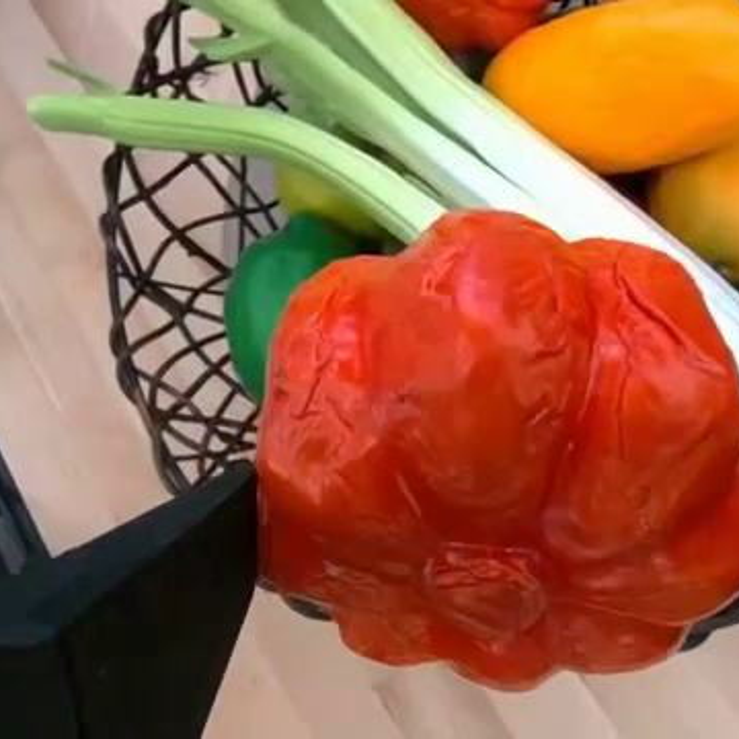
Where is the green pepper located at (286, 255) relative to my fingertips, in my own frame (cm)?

left 7.5 centimeters; up 0.9 centimeters; forward 16.5 centimeters

